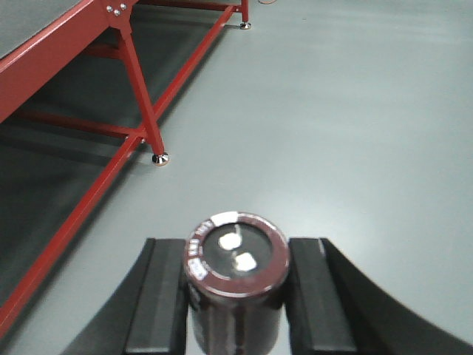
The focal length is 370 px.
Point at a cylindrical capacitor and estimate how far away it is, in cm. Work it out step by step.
Pixel: (237, 251)
Edges: (188, 283), (282, 283)
Size in pixels = 282 − 188 = 94 px
Actual size ≈ 2.9 cm
Distance from the camera = focal length × actual size ÷ size in pixels = 370 × 2.9 ÷ 94 = 11.4 cm
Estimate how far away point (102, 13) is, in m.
1.096
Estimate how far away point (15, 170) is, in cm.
164.9
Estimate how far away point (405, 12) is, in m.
2.429
